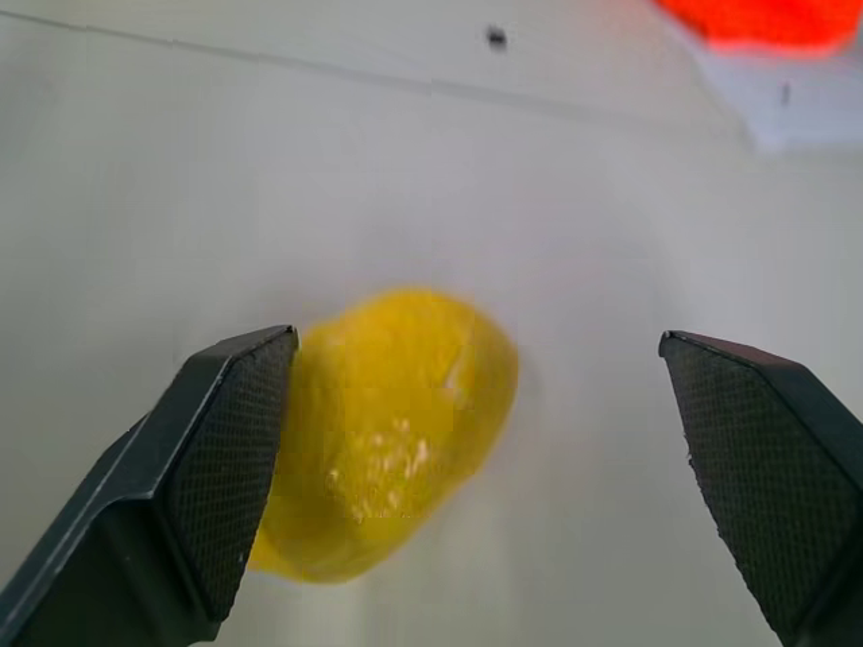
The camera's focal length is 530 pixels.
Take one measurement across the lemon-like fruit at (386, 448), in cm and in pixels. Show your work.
Physical size ≈ 6.1 cm
Endpoints: (354, 576), (426, 290)
Size in the image = √((426 - 354)² + (576 - 290)²) = 295 px
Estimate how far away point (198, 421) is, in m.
0.064
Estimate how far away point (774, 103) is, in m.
0.326
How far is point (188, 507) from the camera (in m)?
0.061
